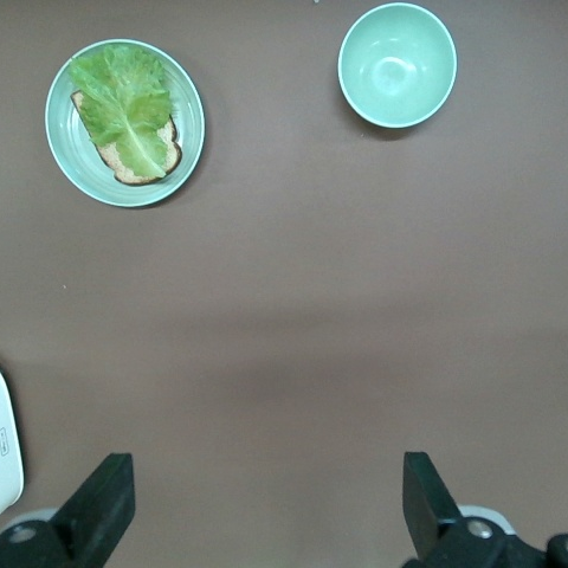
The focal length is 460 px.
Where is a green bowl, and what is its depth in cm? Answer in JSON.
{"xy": [398, 59], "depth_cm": 55.3}
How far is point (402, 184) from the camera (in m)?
0.591
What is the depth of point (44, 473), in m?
0.673
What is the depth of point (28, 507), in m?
0.684
